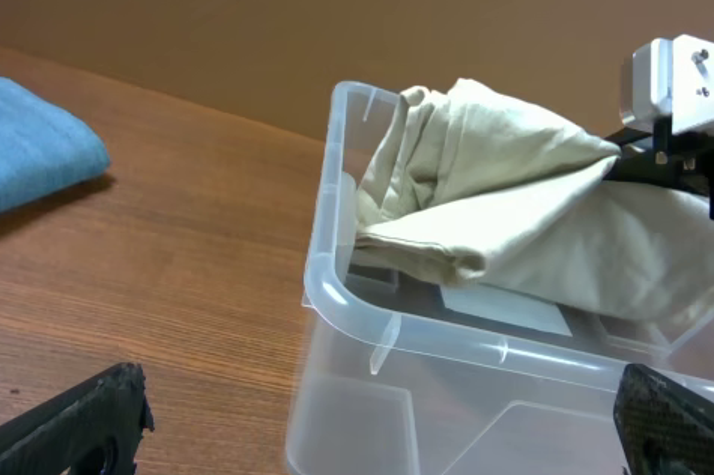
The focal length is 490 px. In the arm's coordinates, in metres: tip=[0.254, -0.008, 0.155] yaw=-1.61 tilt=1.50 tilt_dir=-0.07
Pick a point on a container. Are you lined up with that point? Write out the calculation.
Container: at (384, 426)
Going straight down, the gripper lands: below the picture
Offset right in the picture ≈ 0.037 m
Offset up in the picture ≈ 0.072 m
Picture right, in the arm's axes = (cos(yaw), sin(yaw)) = (cos(-1.61), sin(-1.61)) = (-0.039, -0.999)
Picture up, in the arm's axes = (-sin(yaw), cos(yaw)) = (0.999, -0.039)
Move = offset right × picture right + offset up × picture up = 0.037 × (-0.039, -0.999) + 0.072 × (0.999, -0.039) = (0.070, -0.040) m
New position = tip + move = (0.254, -0.008) + (0.070, -0.040) = (0.324, -0.048) m
Distance to move = √(0.070² + (-0.040)²) = 0.081 m
Lined up (within 0.02 m)? 0.081 ≥ 0.02, so no
